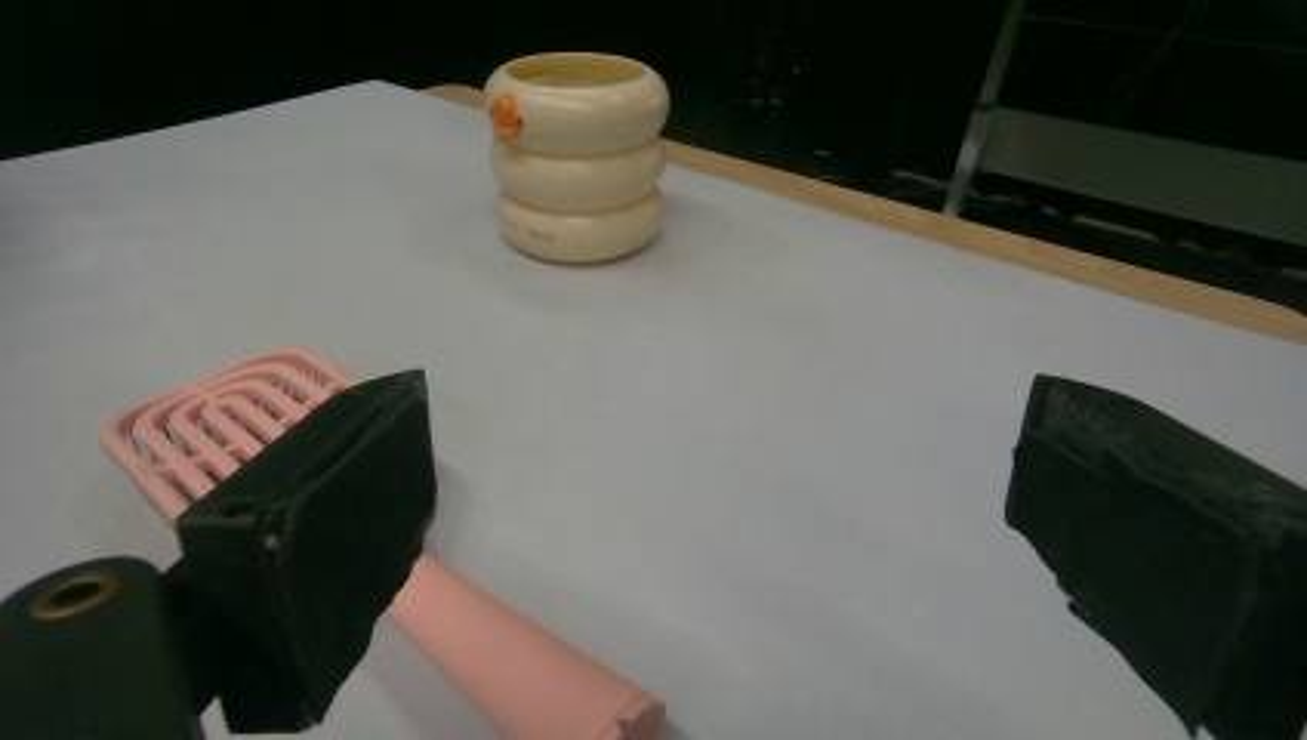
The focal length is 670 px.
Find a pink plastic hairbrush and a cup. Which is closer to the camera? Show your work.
Pink plastic hairbrush: at (540, 689), depth ≈ 16.5 cm
Cup: at (577, 103), depth ≈ 33.6 cm
Depths: 16.5 < 33.6
Closer: pink plastic hairbrush
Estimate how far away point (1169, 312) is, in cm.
37.3
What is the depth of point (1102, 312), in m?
0.371
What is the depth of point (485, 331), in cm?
33.6
